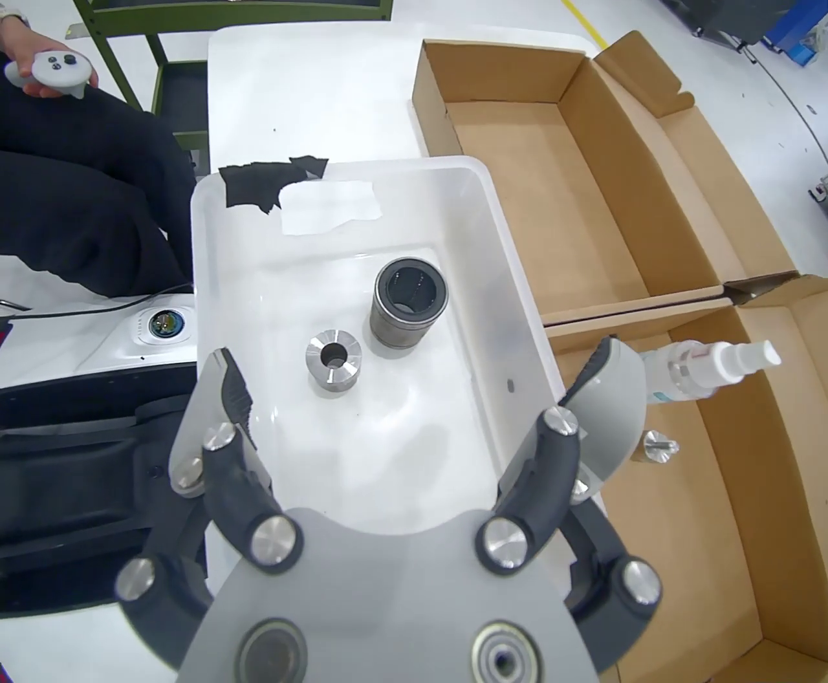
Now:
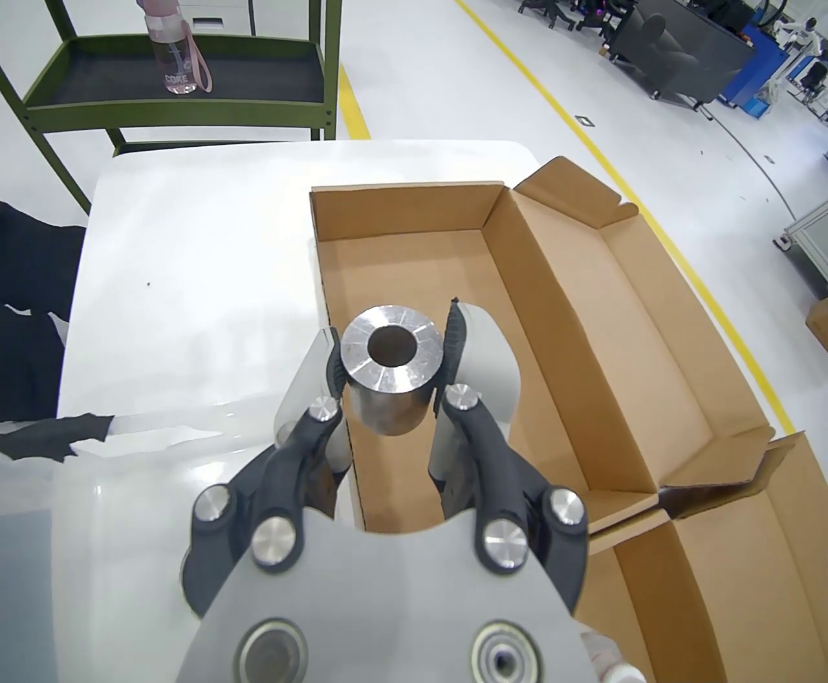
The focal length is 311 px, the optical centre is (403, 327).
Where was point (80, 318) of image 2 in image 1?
[218, 154]
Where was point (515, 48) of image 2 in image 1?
out of view
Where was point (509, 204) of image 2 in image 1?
[590, 72]
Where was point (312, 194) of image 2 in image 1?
[424, 45]
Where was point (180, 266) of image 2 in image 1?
[299, 118]
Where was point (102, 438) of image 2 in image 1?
[320, 177]
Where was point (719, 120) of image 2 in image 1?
[763, 64]
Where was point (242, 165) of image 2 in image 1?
[337, 39]
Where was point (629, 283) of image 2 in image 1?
[685, 166]
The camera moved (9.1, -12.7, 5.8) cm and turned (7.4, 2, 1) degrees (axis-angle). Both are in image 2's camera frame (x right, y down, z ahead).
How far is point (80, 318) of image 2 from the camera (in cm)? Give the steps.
In image 1: (218, 154)
Lens distortion: too large to triangulate
Depth by eye ≈ 26.8 cm
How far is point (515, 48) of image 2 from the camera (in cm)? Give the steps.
In image 1: out of view, so can't triangulate
Depth by eye ≈ 223.6 cm
